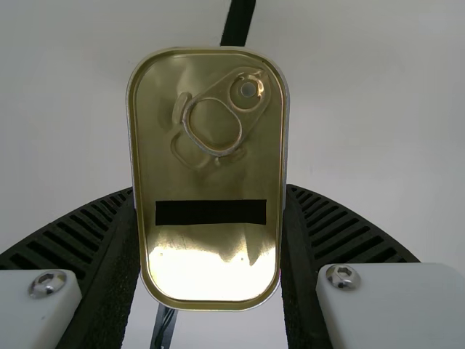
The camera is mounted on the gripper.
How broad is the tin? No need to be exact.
about 2 inches
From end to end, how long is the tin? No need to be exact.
about 4 inches
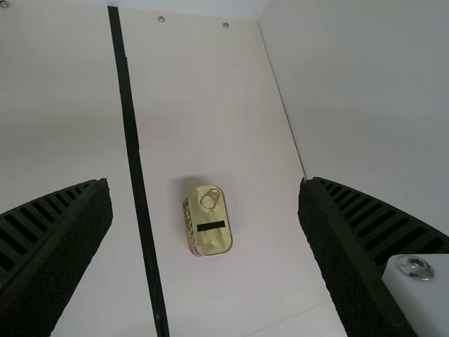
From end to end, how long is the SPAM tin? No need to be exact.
about 4 inches
